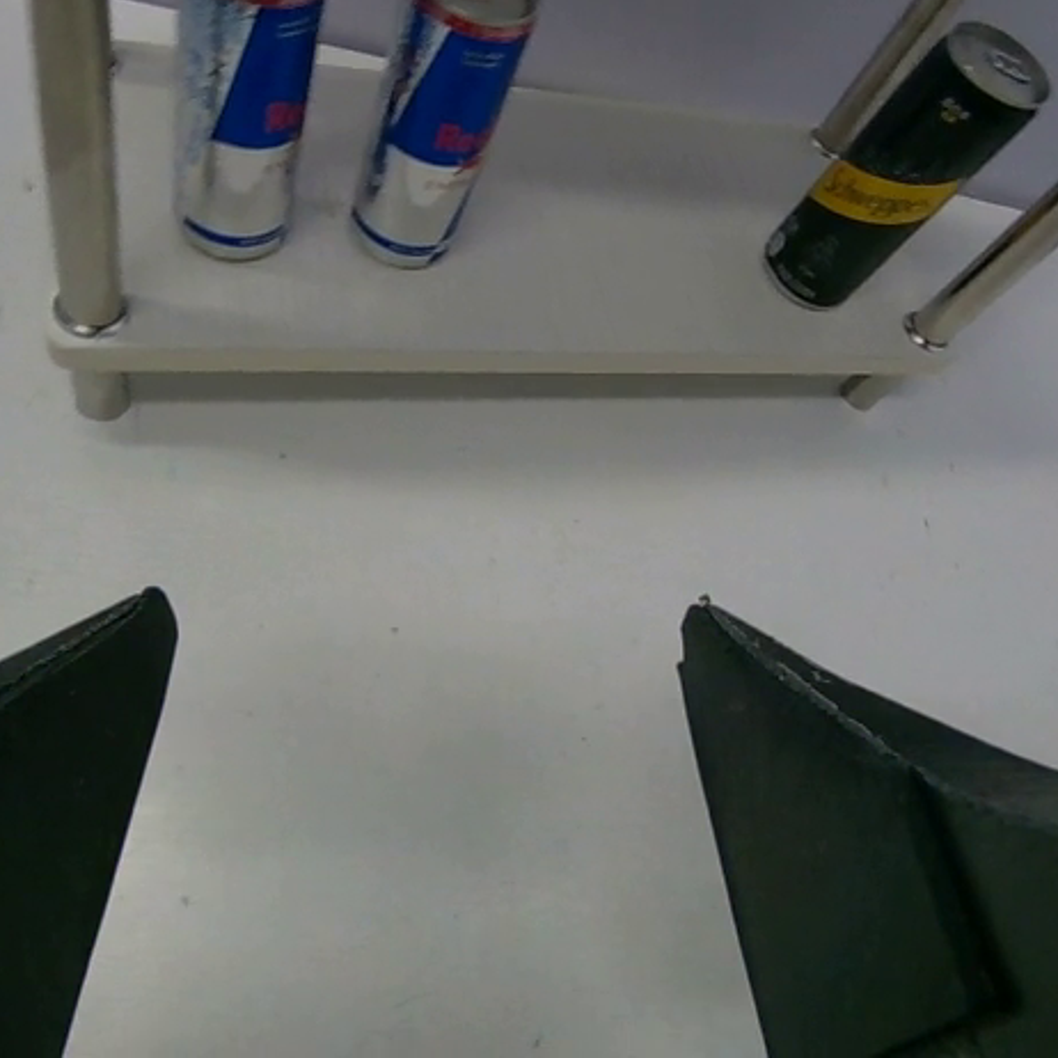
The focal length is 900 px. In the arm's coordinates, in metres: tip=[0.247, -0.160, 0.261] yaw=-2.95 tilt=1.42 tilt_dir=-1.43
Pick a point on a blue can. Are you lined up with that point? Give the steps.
Blue can: at (246, 10)
Where the gripper would land if lowered vertically: (254, 861)
Offset right in the picture ≈ -0.057 m
Offset up in the picture ≈ 0.244 m
Picture right, in the arm's axes = (cos(yaw), sin(yaw)) = (cos(-2.95), sin(-2.95)) = (-0.982, -0.190)
Picture up, in the arm's axes = (-sin(yaw), cos(yaw)) = (0.190, -0.982)
Move = offset right * picture right + offset up * picture up = -0.057 * (-0.982, -0.190) + 0.244 * (0.190, -0.982) = (0.102, -0.229) m
New position = tip + move = (0.247, -0.160) + (0.102, -0.229) = (0.349, -0.389) m
Distance to move = sqrt(0.102^2 + (-0.229)^2) = 0.251 m
Lined up (within 0.02 m)? 0.251 >= 0.02, so no
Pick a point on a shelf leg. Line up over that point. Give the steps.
Shelf leg: at (104, 395)
Where the gripper would land if lowered vertically: (254, 861)
Offset right in the picture ≈ -0.096 m
Offset up in the picture ≈ 0.193 m
Picture right, in the arm's axes = (cos(yaw), sin(yaw)) = (cos(-2.95), sin(-2.95)) = (-0.982, -0.190)
Picture up, in the arm's axes = (-sin(yaw), cos(yaw)) = (0.190, -0.982)
Move = offset right * picture right + offset up * picture up = -0.096 * (-0.982, -0.190) + 0.193 * (0.190, -0.982) = (0.131, -0.171) m
New position = tip + move = (0.247, -0.160) + (0.131, -0.171) = (0.378, -0.331) m
Distance to move = sqrt(0.131^2 + (-0.171)^2) = 0.215 m
Already lined up (within 0.02 m)? 0.215 >= 0.02, so no
